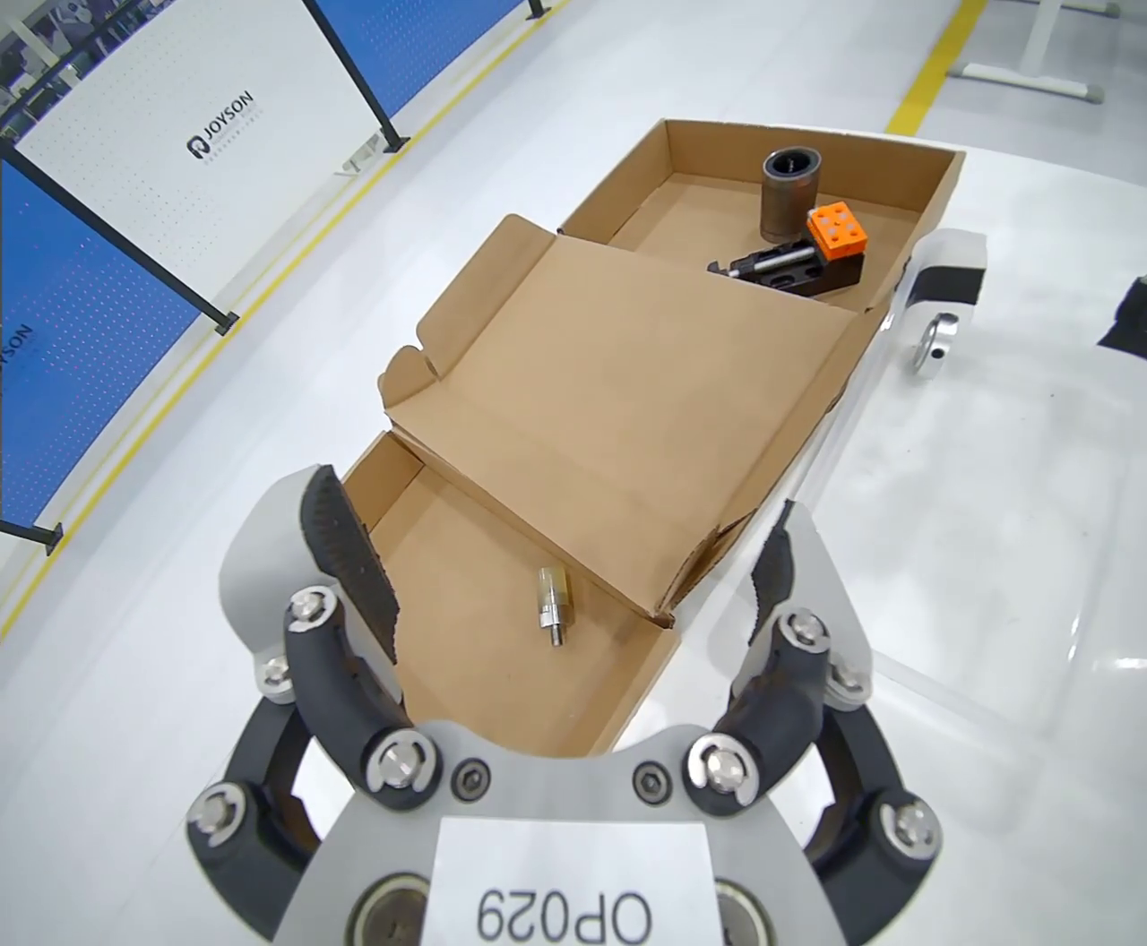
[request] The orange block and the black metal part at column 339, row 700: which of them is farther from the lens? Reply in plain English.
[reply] It would be the orange block.
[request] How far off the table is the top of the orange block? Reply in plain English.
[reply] It reaches 0.045m.
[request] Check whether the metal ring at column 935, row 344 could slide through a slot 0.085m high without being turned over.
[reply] yes
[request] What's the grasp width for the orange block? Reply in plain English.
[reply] Roughly 0.039m.
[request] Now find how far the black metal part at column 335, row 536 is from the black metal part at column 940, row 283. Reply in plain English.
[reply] Estimated: 0.425m.
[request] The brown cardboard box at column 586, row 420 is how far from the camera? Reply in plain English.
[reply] It's roughly 0.358m from the lens.
